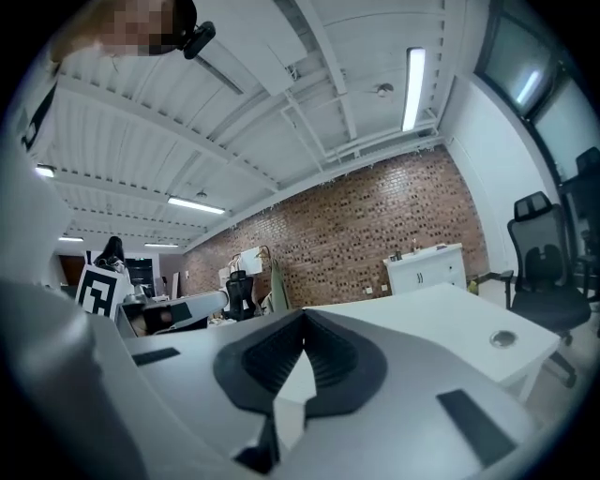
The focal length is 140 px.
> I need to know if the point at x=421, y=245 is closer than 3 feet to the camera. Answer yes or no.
no
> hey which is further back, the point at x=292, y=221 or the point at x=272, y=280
the point at x=292, y=221
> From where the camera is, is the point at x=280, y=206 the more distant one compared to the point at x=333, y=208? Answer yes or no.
yes
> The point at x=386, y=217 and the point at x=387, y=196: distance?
1.2 feet
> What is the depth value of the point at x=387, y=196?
6.7 feet
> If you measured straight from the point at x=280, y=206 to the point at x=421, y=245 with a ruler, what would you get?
8.7 feet
